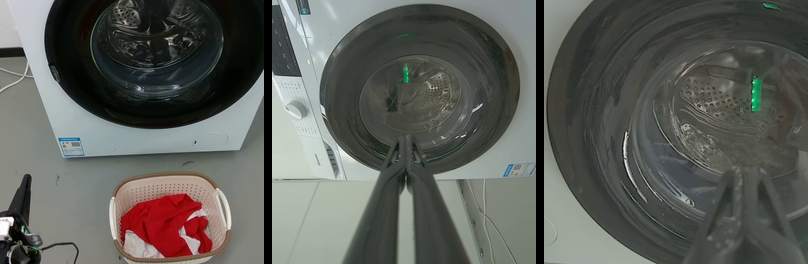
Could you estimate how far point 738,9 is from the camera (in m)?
0.407

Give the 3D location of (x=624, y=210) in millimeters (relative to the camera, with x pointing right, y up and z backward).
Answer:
(-78, -122, -593)

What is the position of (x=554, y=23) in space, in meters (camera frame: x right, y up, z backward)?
(-0.146, 0.133, -0.501)

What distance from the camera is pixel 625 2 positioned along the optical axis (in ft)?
1.403

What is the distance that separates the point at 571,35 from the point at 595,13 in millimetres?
44

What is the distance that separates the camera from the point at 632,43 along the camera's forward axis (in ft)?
1.502

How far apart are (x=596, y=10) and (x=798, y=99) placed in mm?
270

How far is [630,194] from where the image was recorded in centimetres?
58.2

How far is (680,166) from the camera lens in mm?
595

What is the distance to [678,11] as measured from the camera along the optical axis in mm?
423

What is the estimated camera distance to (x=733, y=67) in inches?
18.94

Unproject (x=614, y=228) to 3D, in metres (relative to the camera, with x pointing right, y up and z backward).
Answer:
(-0.095, -0.154, -0.607)

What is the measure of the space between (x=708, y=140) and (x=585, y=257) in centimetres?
37.5

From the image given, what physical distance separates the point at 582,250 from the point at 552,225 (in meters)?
0.076

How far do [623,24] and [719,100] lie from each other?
16.2 centimetres

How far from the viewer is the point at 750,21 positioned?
414 mm

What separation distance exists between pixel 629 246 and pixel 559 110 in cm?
24.1

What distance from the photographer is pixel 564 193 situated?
67.0cm
